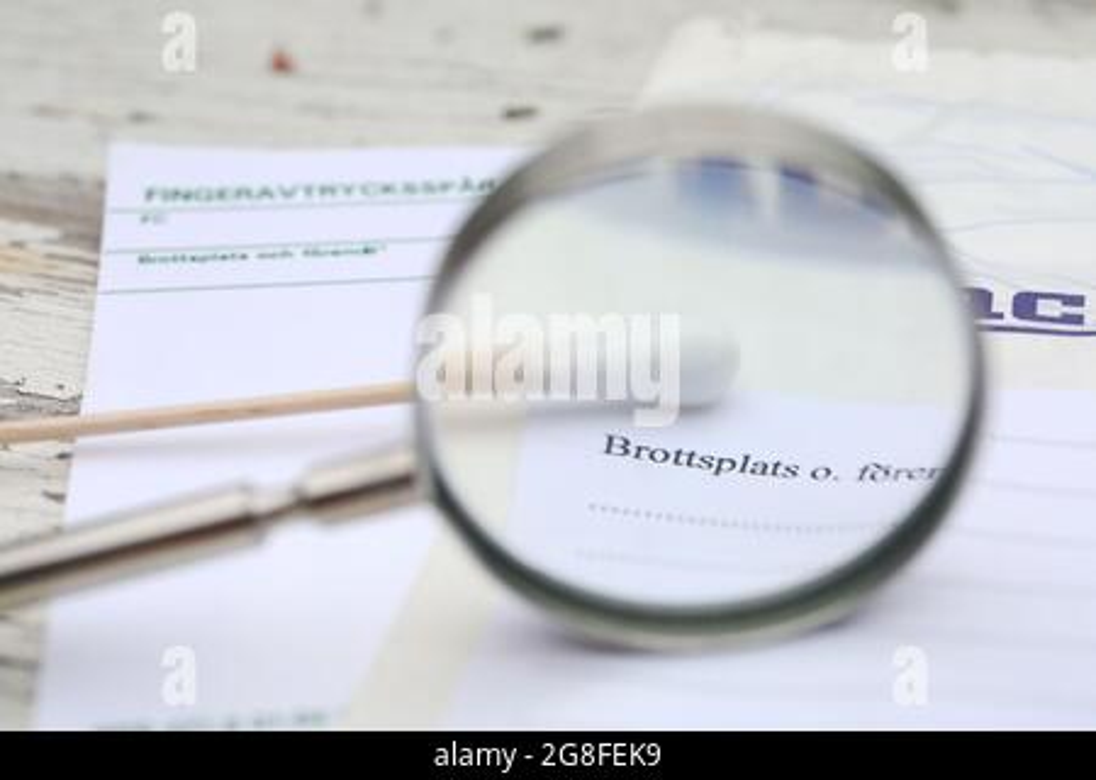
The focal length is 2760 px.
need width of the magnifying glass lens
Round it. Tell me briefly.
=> Best guess: 8cm.
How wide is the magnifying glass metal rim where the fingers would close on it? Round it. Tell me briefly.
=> Best guess: 7cm.
